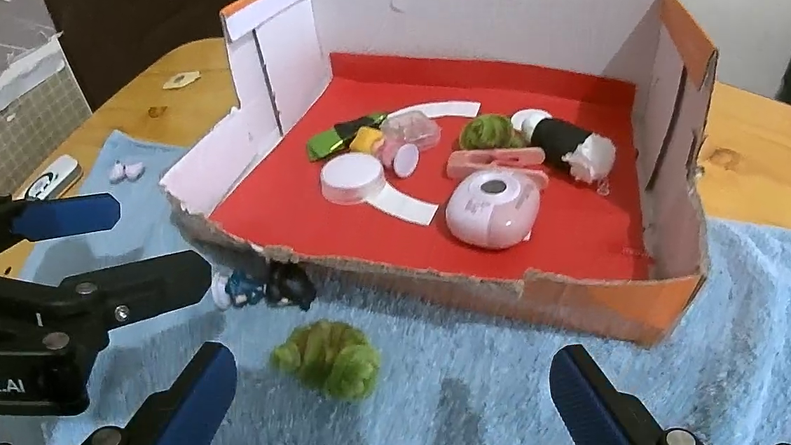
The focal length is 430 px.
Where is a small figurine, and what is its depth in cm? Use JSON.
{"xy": [286, 284], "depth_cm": 20.5}
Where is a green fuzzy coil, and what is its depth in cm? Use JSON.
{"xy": [333, 357], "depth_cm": 16.7}
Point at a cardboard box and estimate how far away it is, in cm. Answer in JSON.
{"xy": [613, 53], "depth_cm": 26.2}
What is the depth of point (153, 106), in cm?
42.5
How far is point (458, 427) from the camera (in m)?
0.16
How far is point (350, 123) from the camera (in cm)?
29.7
